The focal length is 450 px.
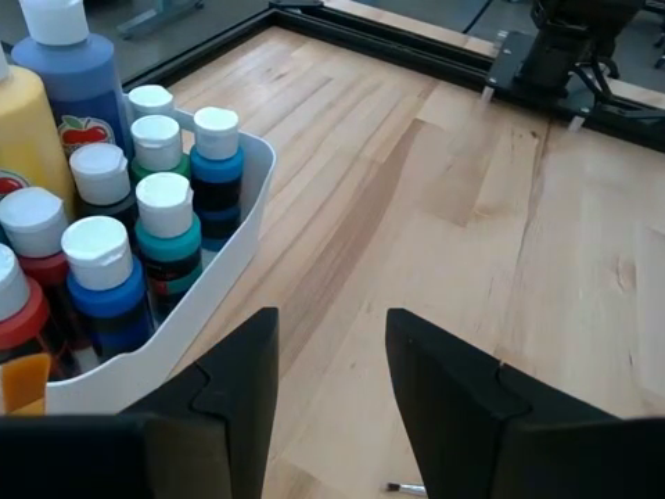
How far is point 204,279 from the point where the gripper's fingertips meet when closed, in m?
0.15

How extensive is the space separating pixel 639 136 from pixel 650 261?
0.712 feet

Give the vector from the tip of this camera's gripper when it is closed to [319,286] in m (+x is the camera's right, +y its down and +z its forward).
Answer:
(-0.011, 0.006, 0.213)

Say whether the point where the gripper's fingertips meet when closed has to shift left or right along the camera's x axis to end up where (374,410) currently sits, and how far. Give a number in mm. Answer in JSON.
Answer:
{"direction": "right", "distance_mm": 24}

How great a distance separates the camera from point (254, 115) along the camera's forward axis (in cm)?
46.5

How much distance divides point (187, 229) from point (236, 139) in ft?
0.24

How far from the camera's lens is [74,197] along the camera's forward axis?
23.0cm

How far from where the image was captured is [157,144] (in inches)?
9.58

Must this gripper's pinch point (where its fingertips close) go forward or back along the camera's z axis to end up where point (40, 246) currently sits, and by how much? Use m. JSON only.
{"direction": "forward", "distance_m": 0.082}

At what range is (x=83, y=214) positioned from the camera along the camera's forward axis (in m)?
0.23

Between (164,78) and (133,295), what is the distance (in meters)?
0.36

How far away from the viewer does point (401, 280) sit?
34.0cm

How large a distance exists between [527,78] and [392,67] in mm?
164

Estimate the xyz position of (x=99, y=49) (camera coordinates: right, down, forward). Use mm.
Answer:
(-122, -104, 223)

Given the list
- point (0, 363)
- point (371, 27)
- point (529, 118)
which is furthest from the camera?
point (371, 27)

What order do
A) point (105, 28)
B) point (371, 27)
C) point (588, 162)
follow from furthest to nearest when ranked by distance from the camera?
point (105, 28) > point (371, 27) > point (588, 162)

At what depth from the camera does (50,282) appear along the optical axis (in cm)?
20.0

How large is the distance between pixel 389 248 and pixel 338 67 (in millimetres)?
317

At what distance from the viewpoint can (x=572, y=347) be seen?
325 millimetres

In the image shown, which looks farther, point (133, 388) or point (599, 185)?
point (599, 185)

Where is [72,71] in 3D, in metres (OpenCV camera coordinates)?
(-0.129, -0.088, 0.211)

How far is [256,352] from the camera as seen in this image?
7.9cm

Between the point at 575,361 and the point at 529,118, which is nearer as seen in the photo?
the point at 575,361

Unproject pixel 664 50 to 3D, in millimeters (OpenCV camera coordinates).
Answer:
(2418, -1456, 3491)

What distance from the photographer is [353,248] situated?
1.166 feet

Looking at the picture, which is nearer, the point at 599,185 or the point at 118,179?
the point at 118,179

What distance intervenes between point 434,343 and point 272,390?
0.116ft
